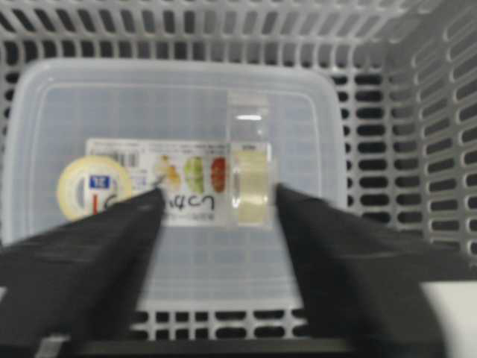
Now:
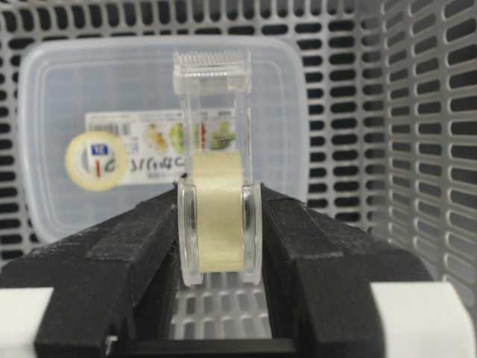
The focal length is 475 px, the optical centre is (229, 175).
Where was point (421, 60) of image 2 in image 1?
[465, 104]
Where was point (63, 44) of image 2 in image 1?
[69, 61]
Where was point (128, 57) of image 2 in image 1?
[143, 79]
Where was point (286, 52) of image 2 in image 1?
[320, 85]
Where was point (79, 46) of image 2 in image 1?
[87, 65]
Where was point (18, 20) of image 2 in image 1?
[20, 50]
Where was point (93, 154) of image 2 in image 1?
[91, 186]
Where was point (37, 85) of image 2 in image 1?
[35, 103]
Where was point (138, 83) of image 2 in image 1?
[151, 109]
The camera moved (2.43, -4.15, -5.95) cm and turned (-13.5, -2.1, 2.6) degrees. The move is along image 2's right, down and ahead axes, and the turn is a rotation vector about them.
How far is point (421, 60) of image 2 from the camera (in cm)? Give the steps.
In image 1: (465, 104)
Lens distortion: small
Without the rotation = (465, 104) rotated by (13.5, 2.1, -2.6) degrees = (498, -32)
Parallax in y = -32 − 60 = -92 px
Pixels from centre = -32 − 175 = -207 px
Depth = (focal length × move down − pixels from centre × move ahead) / parallax = (475 × (-4.15) − (-207) × (-5.95)) / (-92) = (-1971.25 − 1231.65) / (-92) = -3202.9 / (-92) = 34.8 cm
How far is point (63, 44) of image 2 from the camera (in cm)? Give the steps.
In image 1: (69, 61)
Lens distortion: small
Without the rotation = (69, 61) rotated by (13.5, 2.1, -2.6) degrees = (67, -57)
Parallax in y = -57 − 44 = -101 px
Pixels from centre = -57 − 175 = -232 px
Depth = (focal length × move down − pixels from centre × move ahead) / parallax = (475 × (-4.15) − (-232) × (-5.95)) / (-101) = (-1971.25 − 1380.4) / (-101) = -3351.65 / (-101) = 33.2 cm
